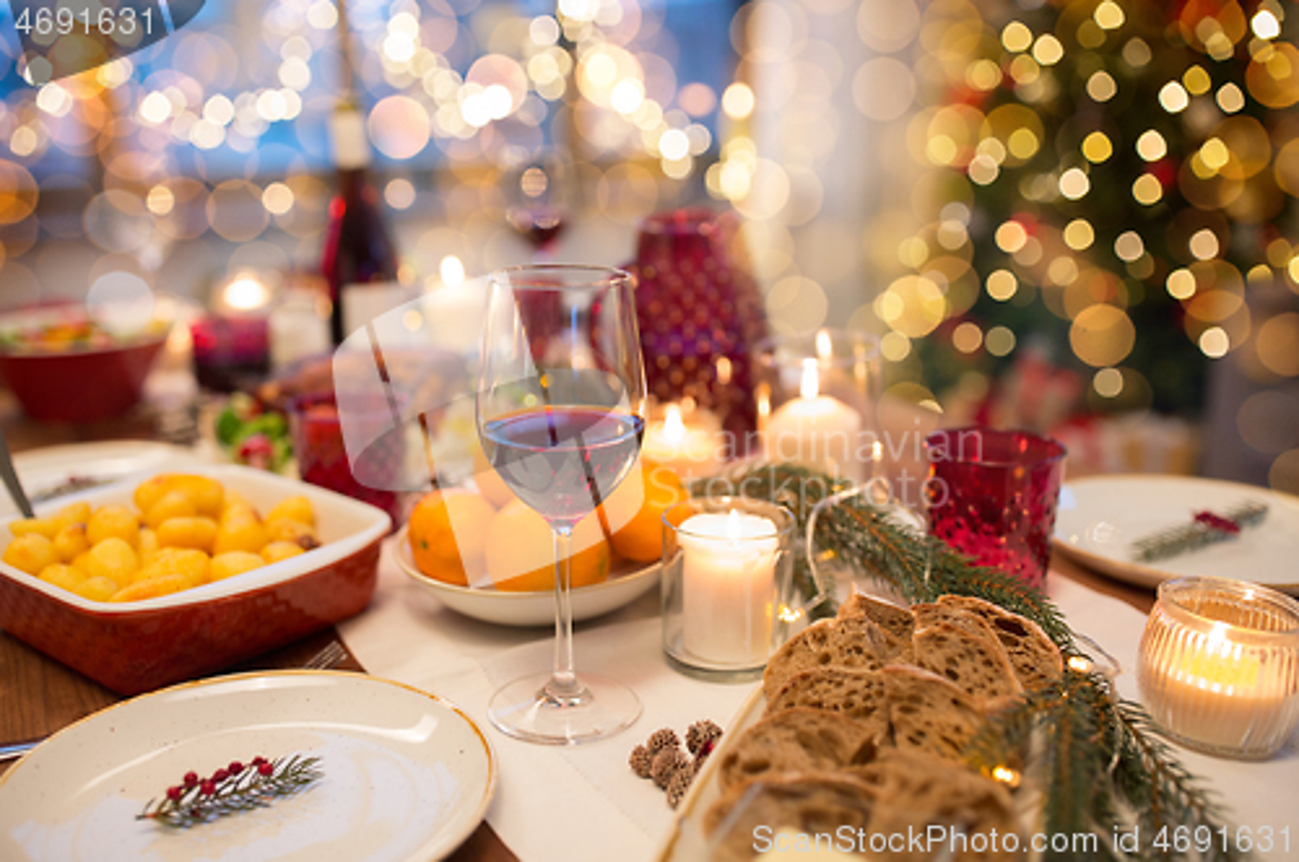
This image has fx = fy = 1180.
Before I go further, how long is the bowl of oranges at (x=520, y=549)? I need it in centimeters. Use a full sentence.
The span of the bowl of oranges at (x=520, y=549) along its longest direction is 14 cm.
What's the depth to the glass of red wine at (x=562, y=458)? I need it in centimeters. Use a full sentence.
The range from the camera to the glass of red wine at (x=562, y=458) is 52 cm.
Estimate the distance that separates the glass votive holder at (x=726, y=585) and the bowl of oranges at (x=520, y=549). I need it in centimeters. Use a full sentence.
The 3D distance between the glass votive holder at (x=726, y=585) and the bowl of oranges at (x=520, y=549) comes to 11 cm.
What's the range from the camera to the bowl of oranges at (x=520, y=549)? I need it in centimeters. Use a full sentence.
The depth of the bowl of oranges at (x=520, y=549) is 62 cm.
Pick the nearer of the glass votive holder at (x=726, y=585) and the sprig of greenery at (x=232, y=793). Use a full sentence.
Checking the glass votive holder at (x=726, y=585) against the sprig of greenery at (x=232, y=793), the one with less depth is the sprig of greenery.
the glass of red wine at (x=562, y=458) how wide
I need it in centimeters. Use a full sentence.
Edge to edge, the glass of red wine at (x=562, y=458) spans 7 cm.
Before I do anything, I need to know how wide the red glass cup at (x=996, y=497) is. I need it in centimeters. Use a full sentence.
The true width of the red glass cup at (x=996, y=497) is 8 cm.
